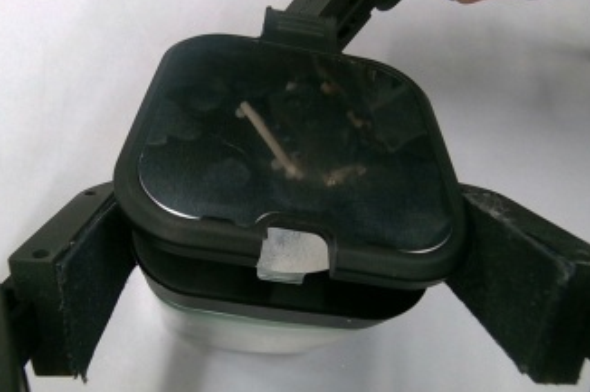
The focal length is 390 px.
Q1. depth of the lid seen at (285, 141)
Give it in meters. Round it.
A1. Approximately 0.09 meters.

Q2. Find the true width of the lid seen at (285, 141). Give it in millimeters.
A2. Close to 71 millimeters.

